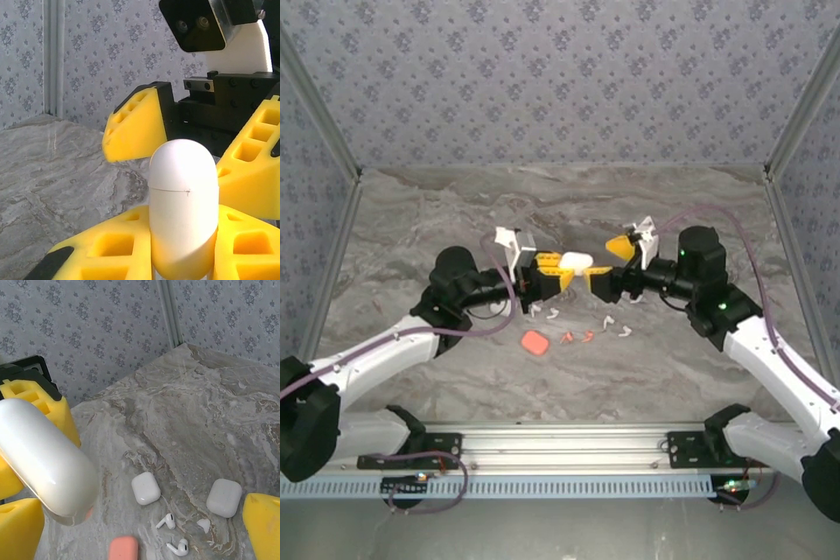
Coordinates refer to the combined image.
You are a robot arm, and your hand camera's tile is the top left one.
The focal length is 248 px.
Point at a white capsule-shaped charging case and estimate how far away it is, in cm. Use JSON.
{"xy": [182, 211], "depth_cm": 6.6}
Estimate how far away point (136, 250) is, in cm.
6.4
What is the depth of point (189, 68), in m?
0.681
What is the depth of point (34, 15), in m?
0.660
